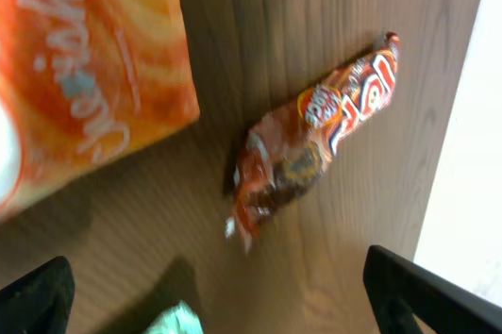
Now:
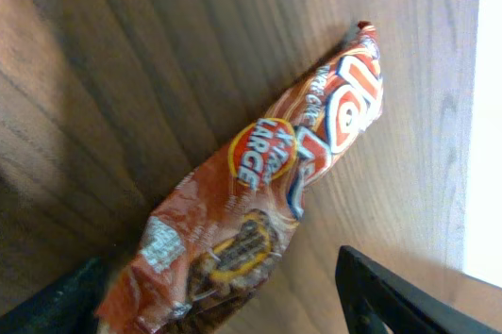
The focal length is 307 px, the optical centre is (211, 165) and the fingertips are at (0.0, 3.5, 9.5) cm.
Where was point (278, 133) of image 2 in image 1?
[331, 96]
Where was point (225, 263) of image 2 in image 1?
[292, 168]
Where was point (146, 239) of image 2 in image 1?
[249, 141]
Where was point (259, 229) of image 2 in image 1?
[313, 154]
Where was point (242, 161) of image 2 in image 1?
[307, 109]
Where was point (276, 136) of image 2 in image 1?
[330, 97]
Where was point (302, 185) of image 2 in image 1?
[338, 136]
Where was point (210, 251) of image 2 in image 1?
[286, 158]
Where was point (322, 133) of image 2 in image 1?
[357, 102]
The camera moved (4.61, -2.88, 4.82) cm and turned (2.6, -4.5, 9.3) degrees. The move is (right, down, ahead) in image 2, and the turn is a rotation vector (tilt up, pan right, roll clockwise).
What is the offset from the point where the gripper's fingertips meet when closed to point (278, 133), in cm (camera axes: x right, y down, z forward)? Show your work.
Match in image 1: (331, 96)
Lens distortion: small
With the camera's turn undone = (331, 96) rotated by (-2.6, 4.5, -9.3) degrees = (346, 88)
Shift in x = 346 − 278 = 68 px
Pixels from centre = 346 − 211 = 135 px
Depth = (focal length × move right − pixels from centre × move ahead) / shift = (307 × 4.61 − 135 × 4.82) / 68 = (1415.27 − 650.7) / 68 = 764.57 / 68 = 11.2 cm
Right of the camera = (x − centre x) × depth / focal length = (278 − 211) × 11.2 / 307 = 2.4 cm
Down from the camera = (y − centre y) × depth / focal length = (133 − 165) × 11.2 / 307 = -1.2 cm
Offset = (right, down, depth) − fingertips = (2.4, -1.2, 11.2) − (0.0, 3.5, 9.5) = (2.4, -4.7, 1.7) cm
If I closed now, would that point be between the fingertips? no
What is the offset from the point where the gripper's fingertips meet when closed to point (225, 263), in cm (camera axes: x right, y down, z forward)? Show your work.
Match in image 1: (292, 168)
Lens distortion: small
With the camera's turn undone = (292, 168) rotated by (-2.6, 4.5, -9.3) degrees = (319, 167)
Shift in y = 167 − 263 = -96 px
Pixels from centre = 167 − 165 = 2 px
Depth = (focal length × move down − pixels from centre × move ahead) / shift = (307 × (-2.88) − 2 × 4.82) / (-96) = (-884.16 − 9.64) / (-96) = -893.8 / (-96) = 9.3 cm
Right of the camera = (x − centre x) × depth / focal length = (225 − 211) × 9.3 / 307 = 0.4 cm
Down from the camera = (y − centre y) × depth / focal length = (263 − 165) × 9.3 / 307 = 3.0 cm
Offset = (right, down, depth) − fingertips = (0.4, 3.0, 9.3) − (0.0, 3.5, 9.5) = (0.4, -0.5, -0.2) cm
If I closed now, would that point be between the fingertips? yes
